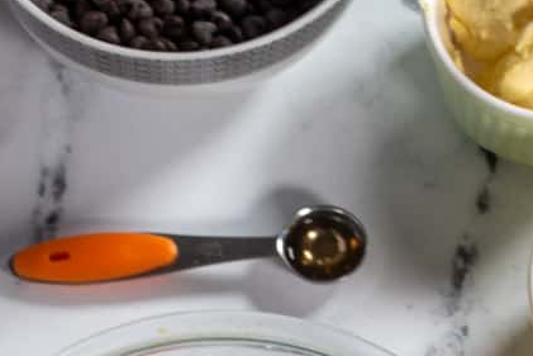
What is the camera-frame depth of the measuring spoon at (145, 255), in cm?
70.7
